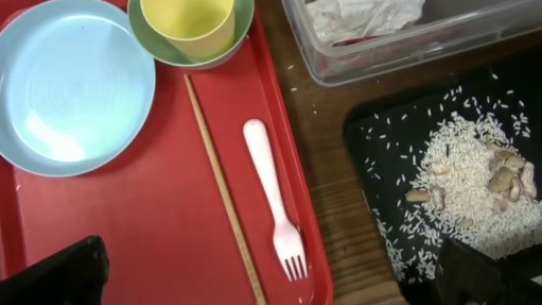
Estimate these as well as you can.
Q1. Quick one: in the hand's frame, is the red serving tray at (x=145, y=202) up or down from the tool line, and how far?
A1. It's 137 millimetres down in the gripper's frame.

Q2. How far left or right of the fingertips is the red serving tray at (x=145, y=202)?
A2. Around 125 millimetres left.

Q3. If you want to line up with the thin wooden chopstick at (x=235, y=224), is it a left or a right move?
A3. Left, as far as I can tell.

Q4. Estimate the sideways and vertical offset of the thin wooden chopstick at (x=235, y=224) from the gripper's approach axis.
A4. Move 35 millimetres left and 150 millimetres down.

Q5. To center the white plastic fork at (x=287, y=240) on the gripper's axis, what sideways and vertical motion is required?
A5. It's 14 millimetres right and 156 millimetres down.

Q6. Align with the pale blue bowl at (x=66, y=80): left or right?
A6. Pretty sure it's left.

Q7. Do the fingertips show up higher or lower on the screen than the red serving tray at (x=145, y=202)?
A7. The fingertips are lower in the 2D image.

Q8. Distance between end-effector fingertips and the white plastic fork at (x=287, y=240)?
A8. Around 235 millimetres, I'd say.

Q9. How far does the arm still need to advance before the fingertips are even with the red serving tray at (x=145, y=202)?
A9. Roughly 206 millimetres ahead of the tips.

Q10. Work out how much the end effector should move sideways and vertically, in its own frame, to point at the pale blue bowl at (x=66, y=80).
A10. Go 217 millimetres left and 32 millimetres down.

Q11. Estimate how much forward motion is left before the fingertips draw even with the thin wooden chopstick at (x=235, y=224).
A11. 189 millimetres more.

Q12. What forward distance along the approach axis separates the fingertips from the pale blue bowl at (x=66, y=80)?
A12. Roughly 274 millimetres.

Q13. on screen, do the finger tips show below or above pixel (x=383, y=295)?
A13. In the image, the finger tips are above pixel (x=383, y=295).

